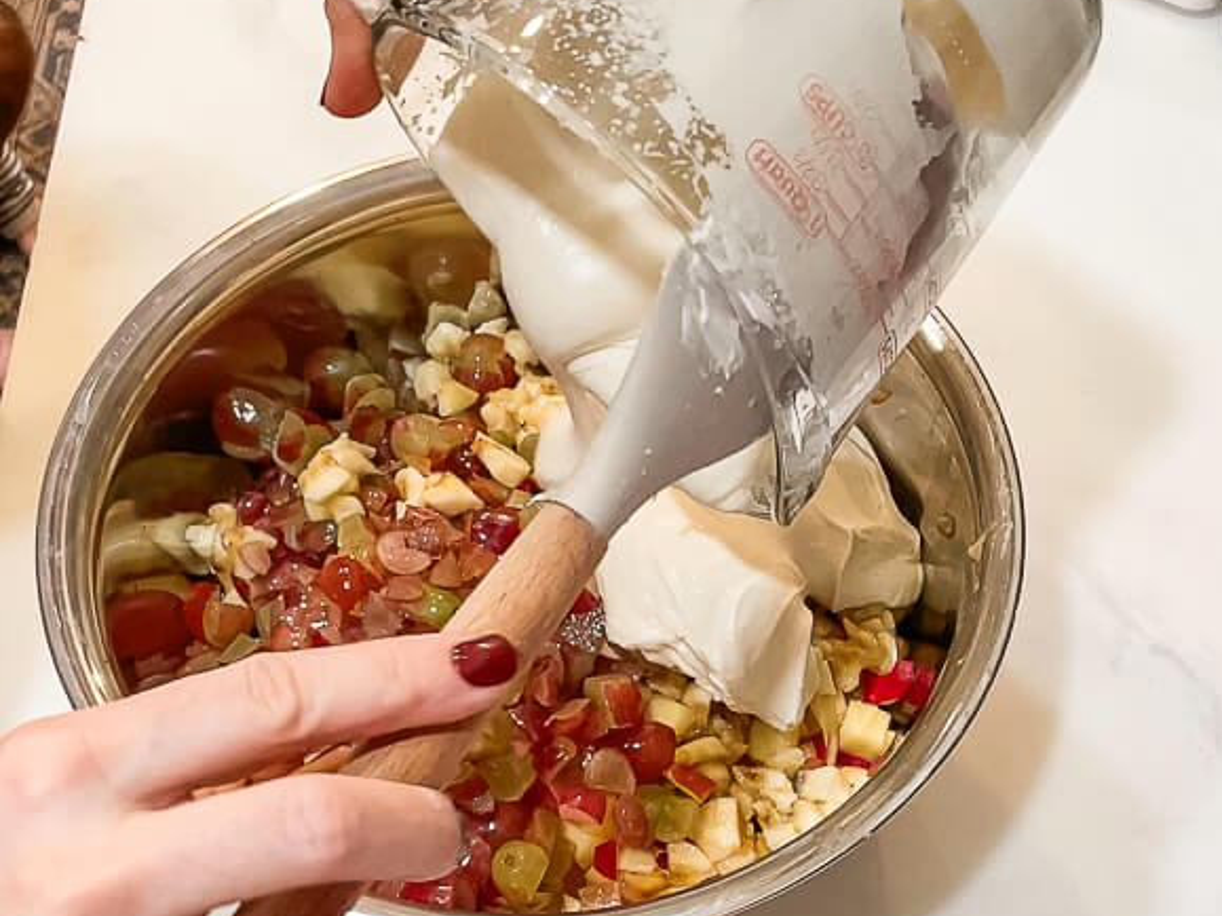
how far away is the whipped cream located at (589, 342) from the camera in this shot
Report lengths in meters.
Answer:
0.616
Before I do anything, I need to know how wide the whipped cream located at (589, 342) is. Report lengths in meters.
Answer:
0.087
